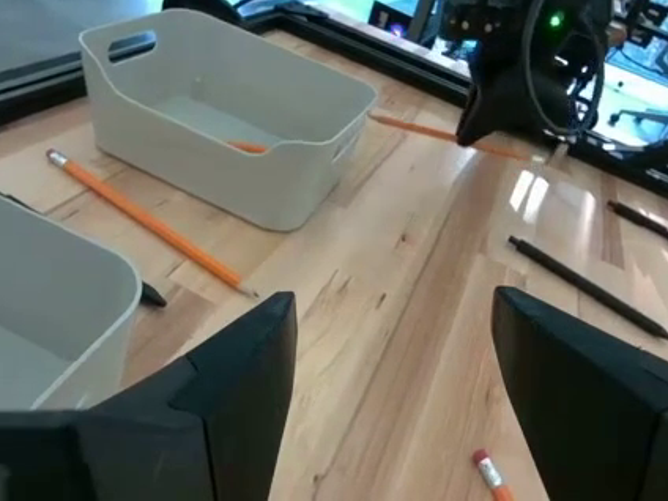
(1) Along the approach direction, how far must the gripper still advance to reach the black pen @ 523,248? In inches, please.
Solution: 12.1 inches ahead.
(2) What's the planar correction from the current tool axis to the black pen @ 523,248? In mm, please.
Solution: Go 141 millimetres to the right and 114 millimetres down.
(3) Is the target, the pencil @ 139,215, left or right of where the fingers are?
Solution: Left.
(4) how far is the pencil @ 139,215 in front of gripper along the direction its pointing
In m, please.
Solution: I'd say 0.223 metres.
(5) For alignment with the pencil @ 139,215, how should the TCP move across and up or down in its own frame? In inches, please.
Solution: Aligning the claw with the pencil @ 139,215 in the gripper's frame takes 5.8 inches to the left and 2.2 inches down.
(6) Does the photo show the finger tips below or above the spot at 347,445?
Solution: In the photo, the finger tips are above the spot at 347,445.
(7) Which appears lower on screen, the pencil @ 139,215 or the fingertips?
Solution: The fingertips are lower in the image.
